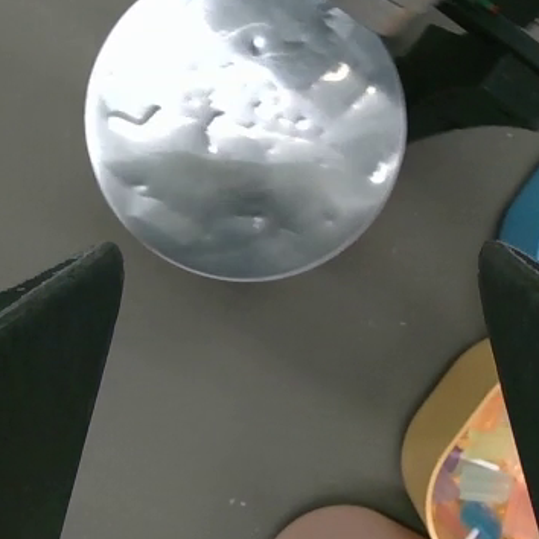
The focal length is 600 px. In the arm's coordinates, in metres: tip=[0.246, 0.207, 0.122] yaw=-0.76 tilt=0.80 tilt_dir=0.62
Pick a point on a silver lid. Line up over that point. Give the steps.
Silver lid: at (247, 105)
Where the gripper would land: (290, 253)
Error right in the image ≈ -0.012 m
Error up in the image ≈ 0.040 m
Image right, in the arm's axes = (cos(yaw), sin(yaw)) = (cos(-0.76), sin(-0.76)) = (0.725, -0.689)
Image up, in the arm's axes = (-sin(yaw), cos(yaw)) = (0.689, 0.725)
Move = error right × image right + error up × image up = -0.012 × (0.725, -0.689) + 0.040 × (0.689, 0.725) = (0.019, 0.037) m
New position = tip + move = (0.246, 0.207) + (0.019, 0.037) = (0.265, 0.244) m
Length of the move = √(0.019² + 0.037²) = 0.042 m
Lined up before moving (within 0.02 m)? 0.042 ≥ 0.02, so no
